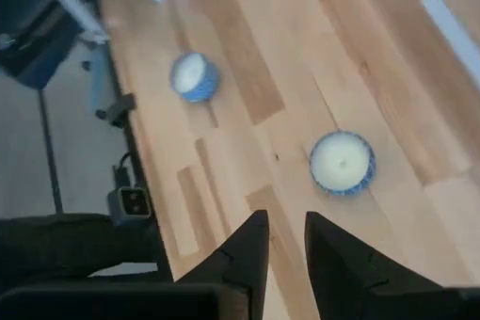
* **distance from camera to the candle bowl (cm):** 29.0
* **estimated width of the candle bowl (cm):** 6.0
